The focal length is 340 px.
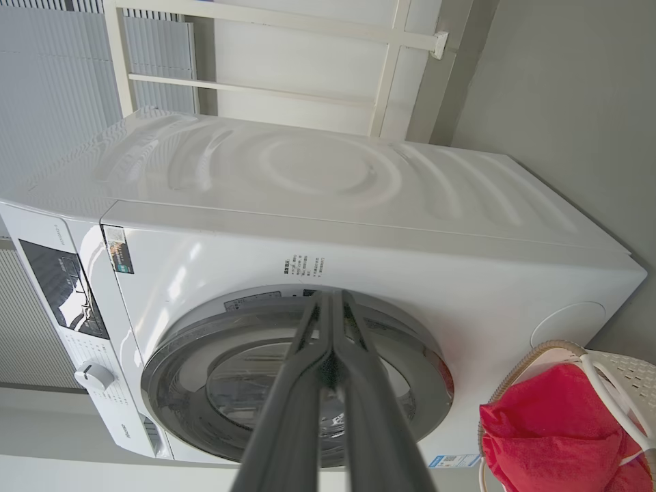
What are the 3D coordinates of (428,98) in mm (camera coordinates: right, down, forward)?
(361, -530, 1256)

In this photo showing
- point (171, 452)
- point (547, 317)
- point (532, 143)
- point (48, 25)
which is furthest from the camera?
point (48, 25)

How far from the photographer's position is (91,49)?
3.984 ft

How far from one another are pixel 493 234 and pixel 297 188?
0.948 feet

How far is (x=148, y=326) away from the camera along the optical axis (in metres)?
0.48

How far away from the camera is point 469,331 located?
497mm

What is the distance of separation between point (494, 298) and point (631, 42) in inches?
19.41

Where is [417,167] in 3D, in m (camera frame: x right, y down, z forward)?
(0.174, -0.153, 0.675)

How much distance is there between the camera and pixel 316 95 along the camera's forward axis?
1346mm

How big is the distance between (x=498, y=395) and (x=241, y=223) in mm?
508

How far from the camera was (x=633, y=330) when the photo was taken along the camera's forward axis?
0.49 meters

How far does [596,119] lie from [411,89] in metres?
0.84

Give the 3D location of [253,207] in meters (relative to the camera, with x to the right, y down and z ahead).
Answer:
(-0.102, -0.052, 0.456)

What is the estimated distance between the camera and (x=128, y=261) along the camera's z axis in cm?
41.6

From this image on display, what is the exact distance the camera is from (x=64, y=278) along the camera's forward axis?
42.8 centimetres

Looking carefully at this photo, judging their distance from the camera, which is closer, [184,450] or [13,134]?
[184,450]

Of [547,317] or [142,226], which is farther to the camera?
[547,317]

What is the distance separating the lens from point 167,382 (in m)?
0.48

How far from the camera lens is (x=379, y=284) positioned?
0.44 m

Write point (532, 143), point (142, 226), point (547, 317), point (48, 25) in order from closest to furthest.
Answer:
point (142, 226) → point (547, 317) → point (532, 143) → point (48, 25)

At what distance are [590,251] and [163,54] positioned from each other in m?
1.44

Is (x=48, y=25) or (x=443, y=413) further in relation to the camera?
(x=48, y=25)

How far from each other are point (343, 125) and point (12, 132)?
1.35m
